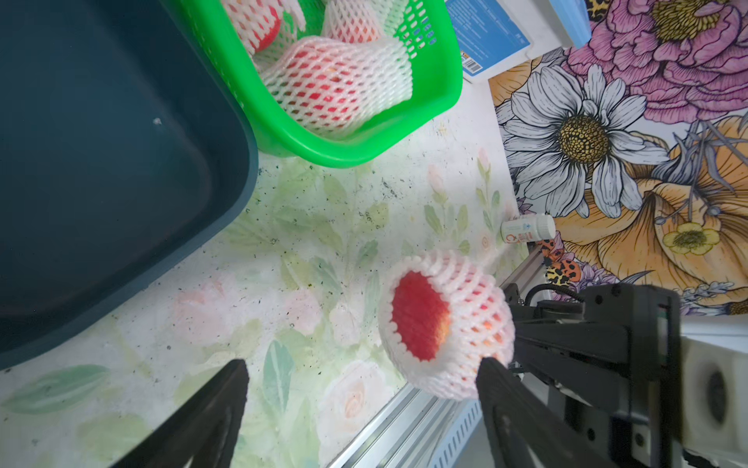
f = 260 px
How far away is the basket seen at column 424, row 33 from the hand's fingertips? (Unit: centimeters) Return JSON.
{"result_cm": 32.8}
